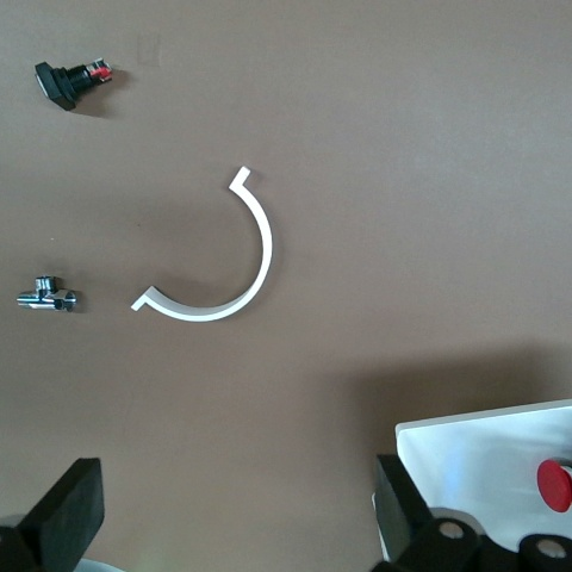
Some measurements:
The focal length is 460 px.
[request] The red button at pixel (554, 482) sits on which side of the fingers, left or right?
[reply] right
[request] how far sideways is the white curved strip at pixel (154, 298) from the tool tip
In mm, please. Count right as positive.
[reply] -116
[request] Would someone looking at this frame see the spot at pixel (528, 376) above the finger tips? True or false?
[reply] true
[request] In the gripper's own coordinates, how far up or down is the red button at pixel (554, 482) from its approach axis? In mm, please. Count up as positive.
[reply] -101
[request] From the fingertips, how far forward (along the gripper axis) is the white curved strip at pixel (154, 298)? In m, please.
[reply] 0.338
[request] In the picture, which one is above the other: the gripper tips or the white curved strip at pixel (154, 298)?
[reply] the white curved strip at pixel (154, 298)
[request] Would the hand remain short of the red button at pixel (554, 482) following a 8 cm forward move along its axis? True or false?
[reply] true
